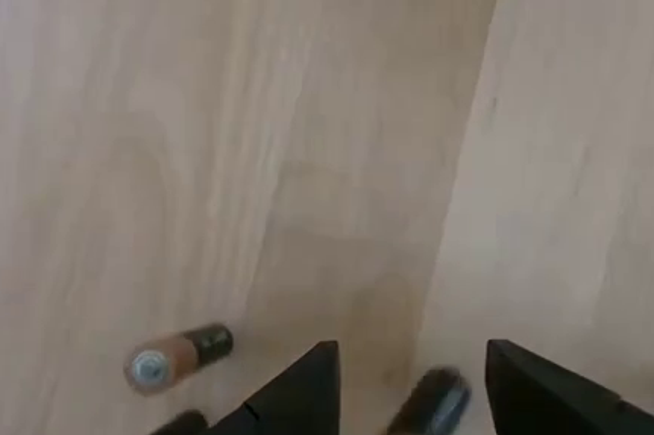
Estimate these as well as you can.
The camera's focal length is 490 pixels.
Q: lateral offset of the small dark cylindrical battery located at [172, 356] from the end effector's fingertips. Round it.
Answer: Something like 5 cm left.
